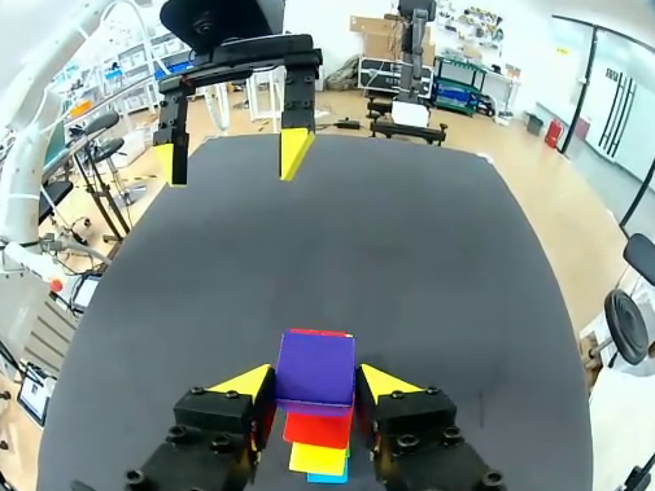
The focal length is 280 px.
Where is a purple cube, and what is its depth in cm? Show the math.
Location: (314, 368)
Edge pixels: (275, 370), (353, 374)
Size in pixels = √((353 − 275)² + (374 − 370)²) = 78 px
Physical size ≈ 2.9 cm
Distance = focal length × physical size ÷ size in pixels = 280 × 2.9 ÷ 78 = 10.4 cm
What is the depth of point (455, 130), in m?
2.531
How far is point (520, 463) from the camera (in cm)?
16.7
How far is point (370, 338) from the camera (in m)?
0.267
